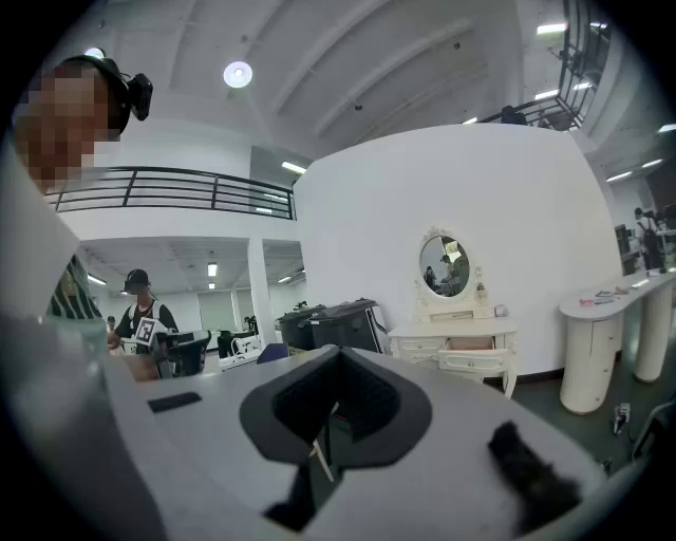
Question: How far from the camera would you say the spot at pixel column 394, row 236 is? Answer in a sentence.
Answer: That's 166 cm.

Question: In the actual world, the spot at pixel column 406, row 146 is how far from the spot at pixel column 281, row 137? Tell me briefly.
Answer: Roughly 376 cm in a straight line.

Question: Which is nearest the camera out of the spot at pixel column 332, row 140 and the spot at pixel column 406, row 146? Answer in a sentence.
Answer: The spot at pixel column 406, row 146 is nearer the lens.

Question: Find how much deeper the spot at pixel column 281, row 137 is than the spot at pixel column 355, row 237 in this image. Tell me briefly.
Answer: About 128 cm further away.

Question: Which is the closer of the two, the spot at pixel column 317, row 249 or the spot at pixel column 266, row 257? Answer in a sentence.
Answer: Pretty sure it's the spot at pixel column 317, row 249.

